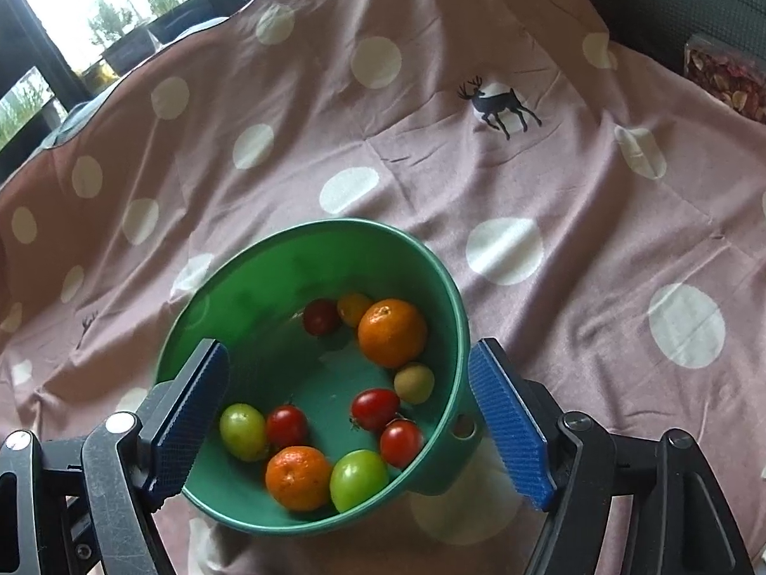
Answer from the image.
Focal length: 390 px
[request] Given the orange fruit at (390, 330) and the green fruit at (359, 476), return the one closer to the camera.
[reply] green fruit
[request] To pick up the orange fruit at (390, 330), how wide is it across? [inches] Digits only.
[reply] 1.8
[request] Work out how far the green bowl at (250, 304) is from the camera's viewpoint. [inches] Digits only.
[reply] 11.8
[request] How far does the orange fruit at (390, 330) sit from the green bowl at (250, 304)? [inches] Digits only.
[reply] 4.8
